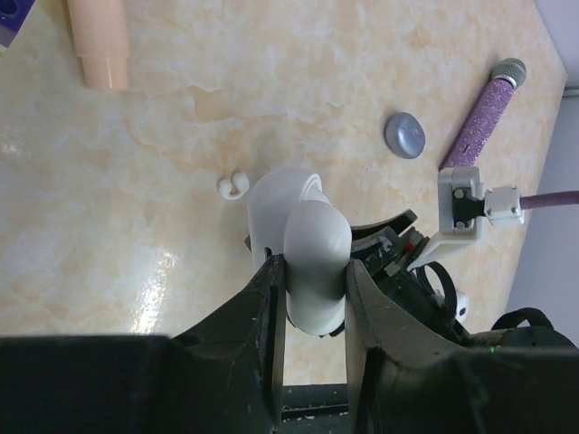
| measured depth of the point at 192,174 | 33 cm. |
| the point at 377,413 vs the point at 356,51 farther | The point at 356,51. |
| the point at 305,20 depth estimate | 37 cm. |
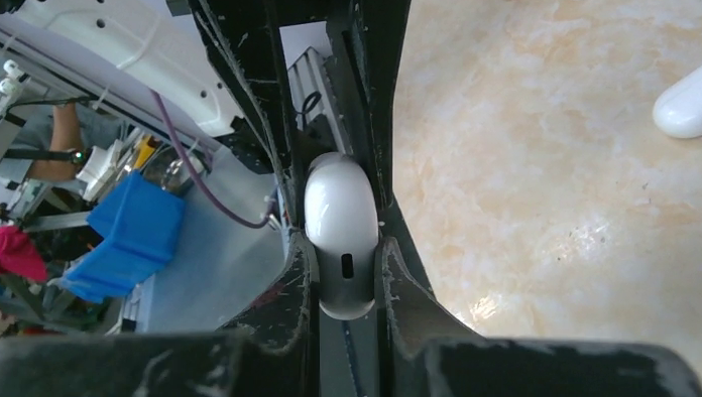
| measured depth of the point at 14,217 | 265 cm. |
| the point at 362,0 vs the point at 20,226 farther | The point at 20,226. |
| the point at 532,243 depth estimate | 33 cm. |
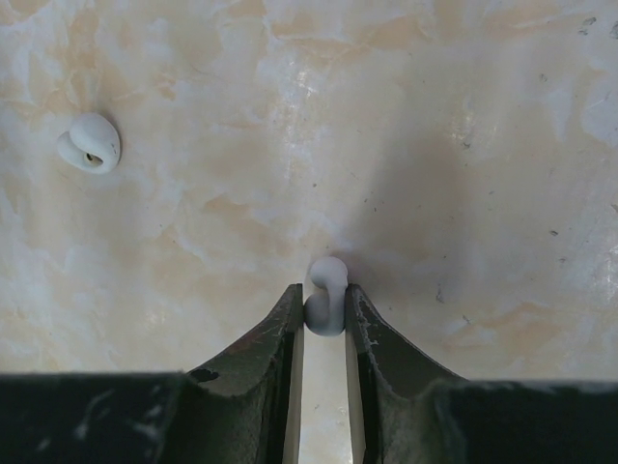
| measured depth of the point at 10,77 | 19 cm. |
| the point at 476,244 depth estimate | 13 cm. |
